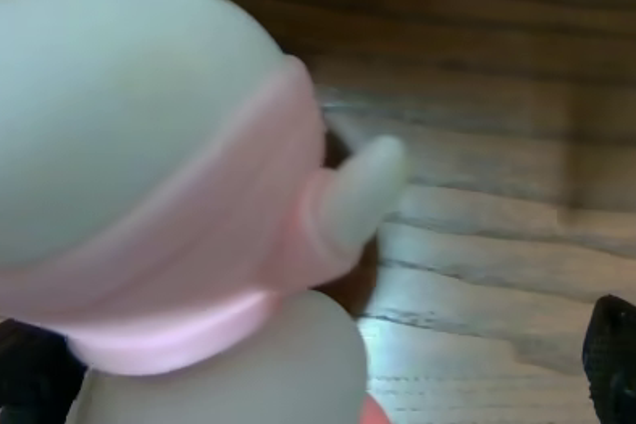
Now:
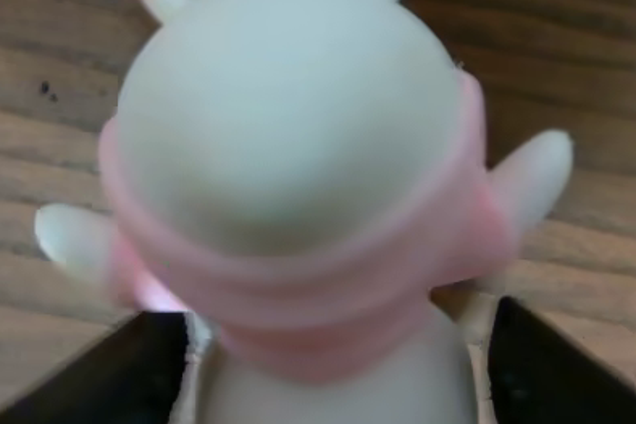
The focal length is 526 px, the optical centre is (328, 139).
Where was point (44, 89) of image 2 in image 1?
out of view
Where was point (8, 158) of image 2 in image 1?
out of view
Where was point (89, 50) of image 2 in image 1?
out of view
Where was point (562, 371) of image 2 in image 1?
on the gripper
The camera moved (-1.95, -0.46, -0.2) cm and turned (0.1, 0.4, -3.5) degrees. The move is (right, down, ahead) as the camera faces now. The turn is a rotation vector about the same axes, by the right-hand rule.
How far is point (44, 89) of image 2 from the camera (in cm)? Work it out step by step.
Match in image 1: out of view, so can't triangulate
Depth by eye ≈ 9.9 cm
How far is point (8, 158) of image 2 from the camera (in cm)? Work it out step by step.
Match in image 1: out of view, so can't triangulate
Depth by eye ≈ 10.4 cm
